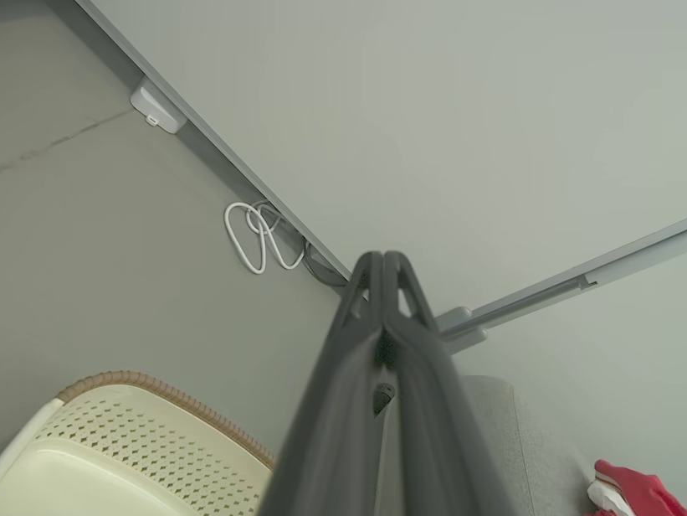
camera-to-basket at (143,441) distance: 45.7 cm
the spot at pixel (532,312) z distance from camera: 87.4 cm
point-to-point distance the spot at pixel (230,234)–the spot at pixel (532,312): 65.5 cm
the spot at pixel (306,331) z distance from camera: 83.6 cm
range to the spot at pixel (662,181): 64.7 cm
